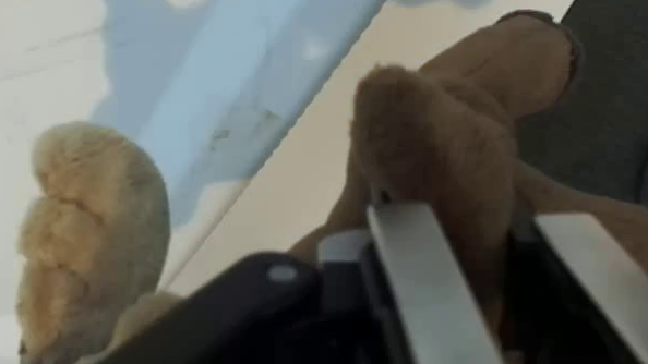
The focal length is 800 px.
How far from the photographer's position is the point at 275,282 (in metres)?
0.115

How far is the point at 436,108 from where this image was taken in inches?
5.39

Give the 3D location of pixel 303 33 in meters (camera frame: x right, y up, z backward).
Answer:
(-0.006, 0.044, -0.235)

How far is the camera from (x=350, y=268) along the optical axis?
13.1cm

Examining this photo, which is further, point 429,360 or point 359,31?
point 359,31

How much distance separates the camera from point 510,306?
14.7cm

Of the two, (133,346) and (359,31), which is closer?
(133,346)

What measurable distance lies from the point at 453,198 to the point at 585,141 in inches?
57.22

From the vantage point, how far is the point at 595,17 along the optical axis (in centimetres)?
130.7

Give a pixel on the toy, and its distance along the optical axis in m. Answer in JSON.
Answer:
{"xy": [441, 147], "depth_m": 0.136}

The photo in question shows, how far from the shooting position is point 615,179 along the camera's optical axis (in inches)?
62.44

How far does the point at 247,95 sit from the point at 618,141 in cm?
138.2

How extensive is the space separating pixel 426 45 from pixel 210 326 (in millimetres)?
343

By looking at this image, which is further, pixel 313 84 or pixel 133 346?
pixel 313 84

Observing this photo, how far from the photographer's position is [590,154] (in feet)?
5.043

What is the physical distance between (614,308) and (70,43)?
19.1 cm

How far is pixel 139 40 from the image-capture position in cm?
24.3

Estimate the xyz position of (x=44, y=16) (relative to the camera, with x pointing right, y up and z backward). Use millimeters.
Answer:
(-85, 50, -238)
